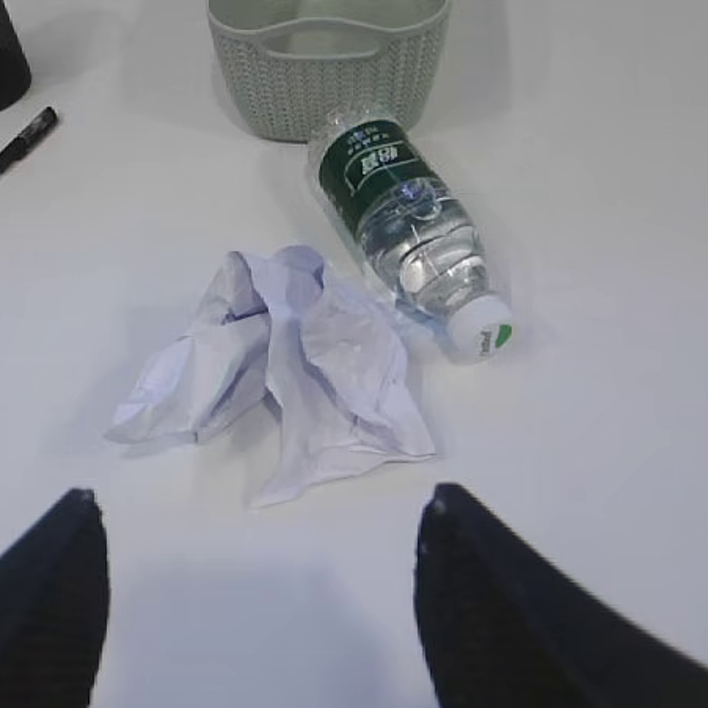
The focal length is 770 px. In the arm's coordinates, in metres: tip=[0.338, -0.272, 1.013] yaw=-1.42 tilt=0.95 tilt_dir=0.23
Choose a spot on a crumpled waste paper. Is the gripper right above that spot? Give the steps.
Crumpled waste paper: at (284, 361)
Where the gripper would land: (311, 688)
Offset right in the image ≈ -0.004 m
Offset up in the image ≈ 0.138 m
Image right, in the arm's axes = (cos(yaw), sin(yaw)) = (cos(-1.42), sin(-1.42)) = (0.150, -0.989)
Image up, in the arm's axes = (-sin(yaw), cos(yaw)) = (0.989, 0.150)
Move = offset right × image right + offset up × image up = -0.004 × (0.150, -0.989) + 0.138 × (0.989, 0.150) = (0.136, 0.025) m
Goal = tip + move = (0.338, -0.272) + (0.136, 0.025) = (0.474, -0.247) m
Length of the move = √(0.136² + 0.025²) = 0.138 m
Lined up (within 0.02 m)? 0.138 ≥ 0.02, so no
